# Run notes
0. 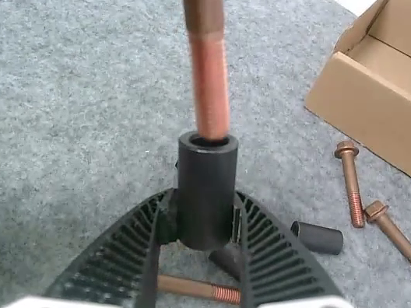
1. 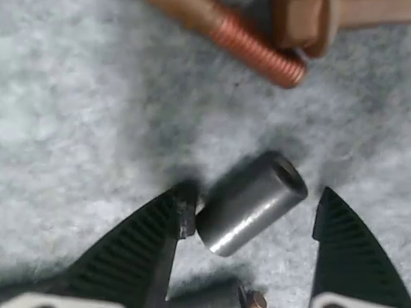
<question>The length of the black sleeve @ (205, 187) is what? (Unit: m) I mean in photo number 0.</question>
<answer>Around 0.039 metres</answer>
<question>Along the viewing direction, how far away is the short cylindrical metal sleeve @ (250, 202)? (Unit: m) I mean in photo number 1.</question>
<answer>Around 0.105 metres</answer>
